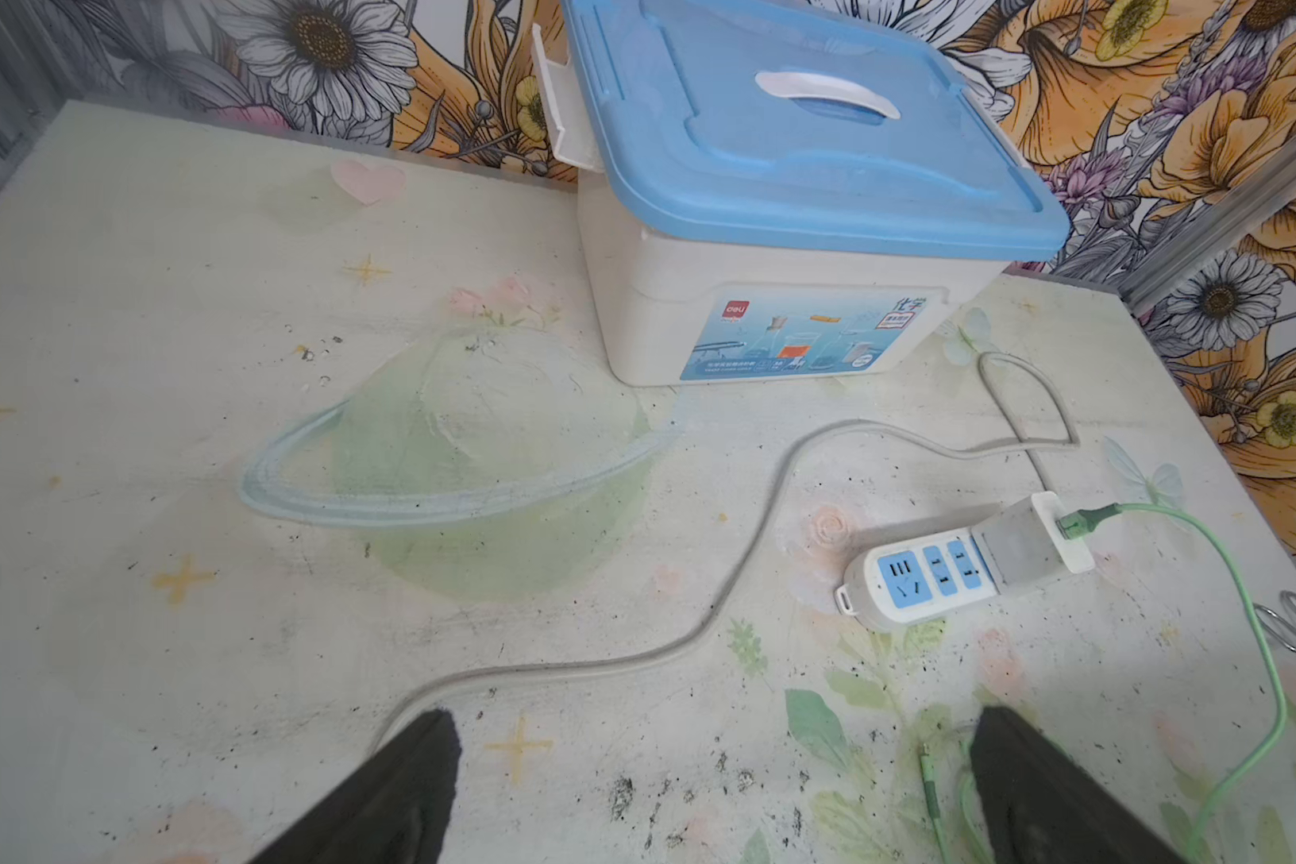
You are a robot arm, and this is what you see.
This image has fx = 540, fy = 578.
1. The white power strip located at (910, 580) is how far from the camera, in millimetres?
372 millimetres
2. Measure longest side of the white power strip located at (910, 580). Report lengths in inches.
6.2 inches
